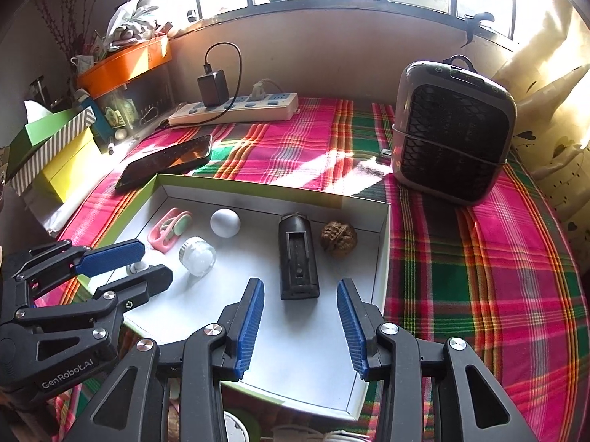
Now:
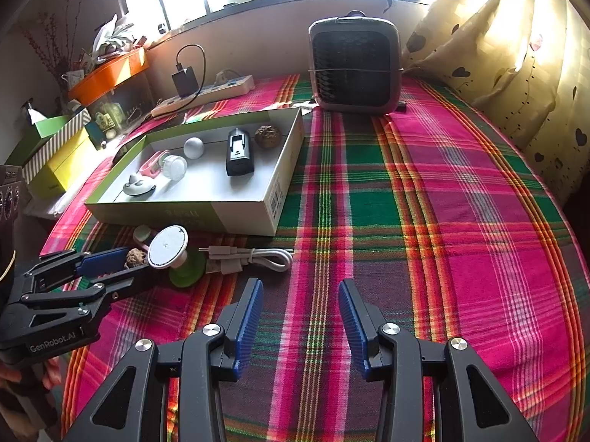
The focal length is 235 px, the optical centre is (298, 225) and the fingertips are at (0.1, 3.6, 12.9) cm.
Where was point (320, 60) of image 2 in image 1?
[416, 123]
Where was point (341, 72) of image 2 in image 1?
[436, 148]
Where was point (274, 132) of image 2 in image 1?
[351, 239]
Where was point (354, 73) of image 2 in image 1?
[454, 154]
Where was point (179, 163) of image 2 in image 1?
[205, 255]
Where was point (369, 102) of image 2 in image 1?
[459, 193]
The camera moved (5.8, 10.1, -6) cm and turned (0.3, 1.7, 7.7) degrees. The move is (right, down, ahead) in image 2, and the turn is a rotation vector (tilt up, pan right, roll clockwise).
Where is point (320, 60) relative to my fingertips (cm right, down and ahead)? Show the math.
Same point in image 1: (416, 123)
Lens distortion: too large to triangulate
Estimated depth ≈ 23.5 cm
Right of the camera ≈ 2.6 cm
Down from the camera ≈ -20.2 cm
Offset = (right, down, depth) - fingertips = (2.6, -20.2, 23.5) - (0.1, 3.6, 12.9) = (2.5, -23.8, 10.6) cm
Between the fingers? no
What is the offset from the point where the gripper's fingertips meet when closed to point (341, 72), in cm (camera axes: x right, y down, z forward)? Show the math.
Same point in image 1: (436, 148)
Lens distortion: too large to triangulate
Estimated depth ≈ 23.7 cm
Right of the camera ≈ 5.1 cm
Down from the camera ≈ -18.5 cm
Offset = (right, down, depth) - fingertips = (5.1, -18.5, 23.7) - (0.1, 3.6, 12.9) = (5.0, -22.1, 10.8) cm
Between the fingers? no
